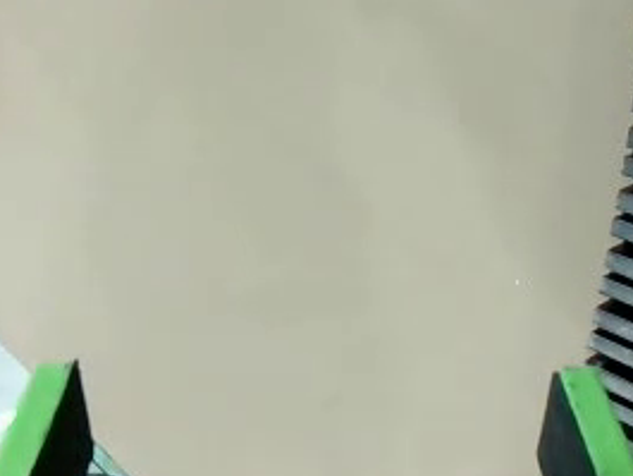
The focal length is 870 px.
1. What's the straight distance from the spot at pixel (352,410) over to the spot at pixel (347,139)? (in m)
approximately 0.108 m
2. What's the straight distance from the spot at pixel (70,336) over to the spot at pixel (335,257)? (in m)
approximately 0.274 m
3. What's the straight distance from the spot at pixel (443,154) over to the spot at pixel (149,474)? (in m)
approximately 0.304 m
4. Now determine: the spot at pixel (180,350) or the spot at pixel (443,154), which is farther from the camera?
the spot at pixel (180,350)
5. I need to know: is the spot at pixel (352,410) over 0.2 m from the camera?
yes
